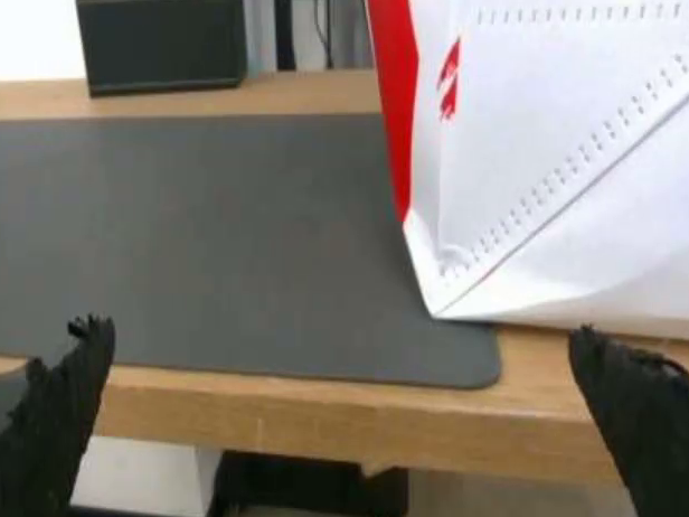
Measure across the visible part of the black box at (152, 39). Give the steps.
Actual size ≈ 21.2 cm
Edge pixels: (82, 45), (245, 33)
Apparent size = sqrt((245 - 82)^2 + (45 - 33)^2) = 163 px
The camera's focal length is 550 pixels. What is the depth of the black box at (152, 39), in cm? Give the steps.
Depth = focal length * actual size / apparent size = 550 * 21.2 / 163 = 71.5 cm
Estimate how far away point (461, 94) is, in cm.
21.5
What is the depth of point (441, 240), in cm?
23.6
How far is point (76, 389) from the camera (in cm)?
10.5
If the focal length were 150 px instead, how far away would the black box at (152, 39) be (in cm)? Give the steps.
Depth = focal length * actual size / apparent size = 150 * 21.2 / 163 = 19.5 cm
